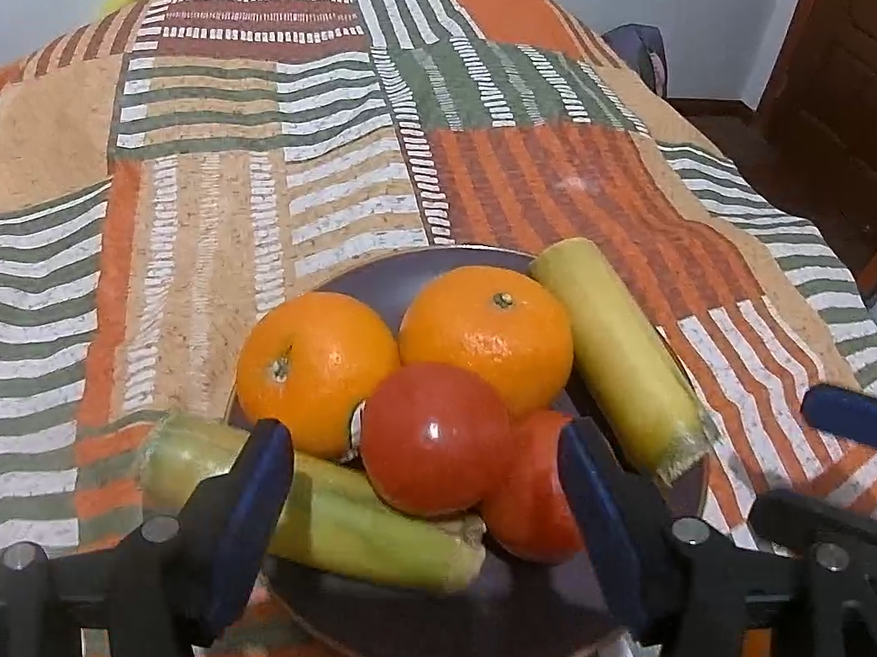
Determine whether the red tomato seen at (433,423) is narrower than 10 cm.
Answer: yes
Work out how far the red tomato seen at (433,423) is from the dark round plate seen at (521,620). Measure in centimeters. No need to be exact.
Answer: 9 cm
